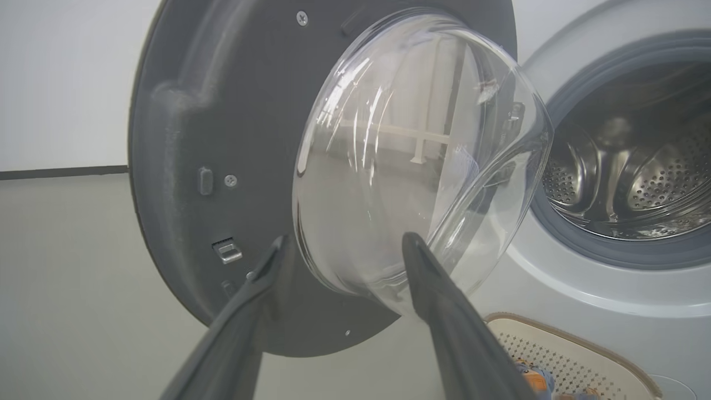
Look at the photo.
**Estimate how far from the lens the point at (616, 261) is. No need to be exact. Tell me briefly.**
About 0.42 metres from the camera.

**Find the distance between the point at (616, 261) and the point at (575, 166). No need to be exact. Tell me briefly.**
About 0.17 metres apart.

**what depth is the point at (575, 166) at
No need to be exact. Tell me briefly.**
About 0.41 metres from the camera.

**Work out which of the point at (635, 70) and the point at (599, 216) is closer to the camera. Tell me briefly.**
The point at (635, 70), it seems.

